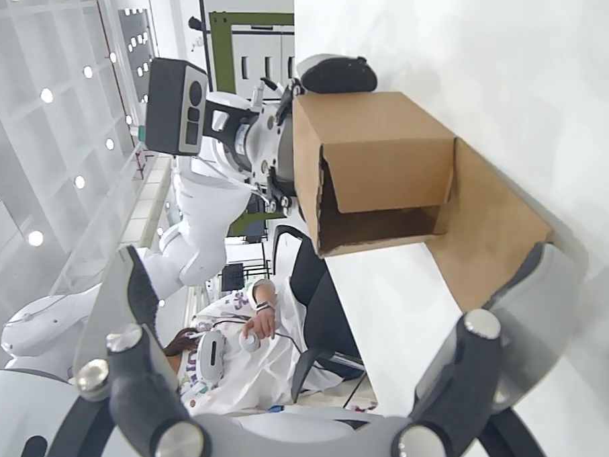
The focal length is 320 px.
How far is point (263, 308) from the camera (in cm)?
102.9
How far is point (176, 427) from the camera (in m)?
0.06
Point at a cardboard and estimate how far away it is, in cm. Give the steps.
Location: (379, 173)
Edges: (358, 250), (451, 132)
Size in the image = sqrt((451 - 358)^2 + (250 - 132)^2) = 150 px
Actual size ≈ 8.4 cm
Distance = focal length * actual size / size in the image = 320 * 8.4 / 150 = 17.9 cm
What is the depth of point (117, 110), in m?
6.32
